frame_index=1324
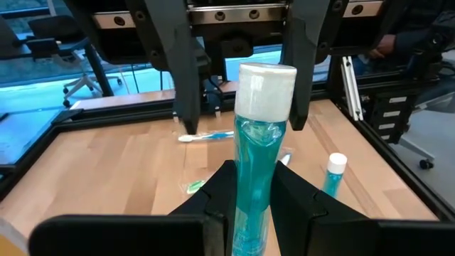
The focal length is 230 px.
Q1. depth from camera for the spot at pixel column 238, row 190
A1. About 0.096 metres.

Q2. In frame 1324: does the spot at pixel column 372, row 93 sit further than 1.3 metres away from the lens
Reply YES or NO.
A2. NO.

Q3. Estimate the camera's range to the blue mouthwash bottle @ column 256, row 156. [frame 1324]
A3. About 0.090 metres.

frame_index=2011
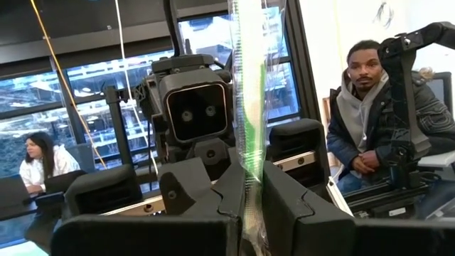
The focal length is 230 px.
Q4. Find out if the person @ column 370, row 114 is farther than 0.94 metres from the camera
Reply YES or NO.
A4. YES.

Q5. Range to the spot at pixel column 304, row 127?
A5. About 0.182 metres.

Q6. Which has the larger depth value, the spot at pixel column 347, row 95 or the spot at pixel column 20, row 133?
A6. The spot at pixel column 20, row 133.

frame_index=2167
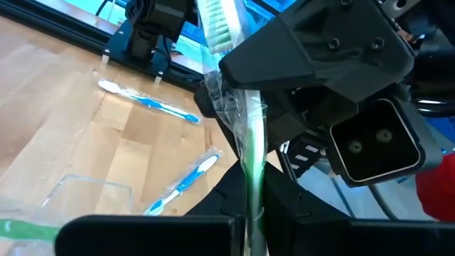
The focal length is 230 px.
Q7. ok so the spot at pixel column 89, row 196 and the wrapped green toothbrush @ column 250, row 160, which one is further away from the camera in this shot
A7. The spot at pixel column 89, row 196.

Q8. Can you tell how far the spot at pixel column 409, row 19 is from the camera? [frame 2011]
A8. About 2.590 metres.

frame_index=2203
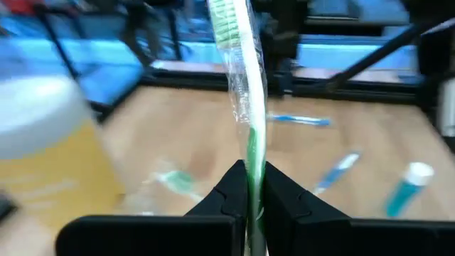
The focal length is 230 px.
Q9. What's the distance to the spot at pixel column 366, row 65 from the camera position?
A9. About 0.504 metres.

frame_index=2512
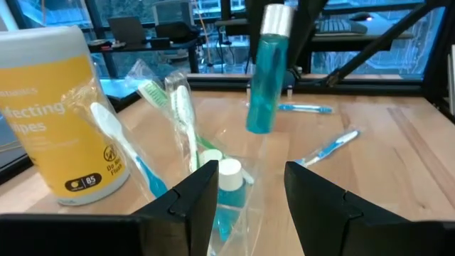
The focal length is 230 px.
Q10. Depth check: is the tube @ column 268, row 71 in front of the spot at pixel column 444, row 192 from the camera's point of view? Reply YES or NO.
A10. YES.

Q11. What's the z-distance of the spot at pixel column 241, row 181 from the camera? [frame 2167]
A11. About 0.081 metres.

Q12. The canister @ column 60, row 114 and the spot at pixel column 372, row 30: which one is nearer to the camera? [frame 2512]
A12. The canister @ column 60, row 114.

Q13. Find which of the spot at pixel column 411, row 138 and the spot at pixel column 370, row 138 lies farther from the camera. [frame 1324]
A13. The spot at pixel column 411, row 138.

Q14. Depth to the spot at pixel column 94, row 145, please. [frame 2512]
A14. About 0.289 metres.

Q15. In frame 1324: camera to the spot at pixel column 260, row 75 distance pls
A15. About 0.082 metres.

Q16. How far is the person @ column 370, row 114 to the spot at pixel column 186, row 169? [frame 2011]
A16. About 1.350 metres.

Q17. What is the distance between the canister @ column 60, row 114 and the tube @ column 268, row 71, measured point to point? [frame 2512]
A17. About 0.234 metres.

